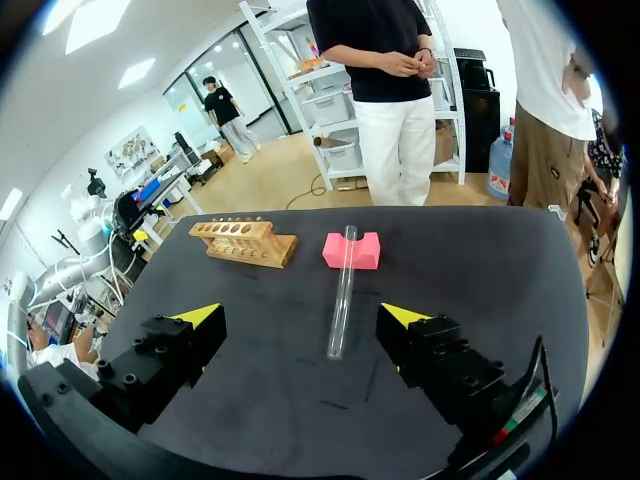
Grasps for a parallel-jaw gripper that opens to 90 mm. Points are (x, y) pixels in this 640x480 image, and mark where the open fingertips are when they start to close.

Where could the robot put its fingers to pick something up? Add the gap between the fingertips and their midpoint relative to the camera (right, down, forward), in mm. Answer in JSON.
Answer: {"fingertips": [[367, 272], [380, 242]], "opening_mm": 59, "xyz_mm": [102, 35, 311]}

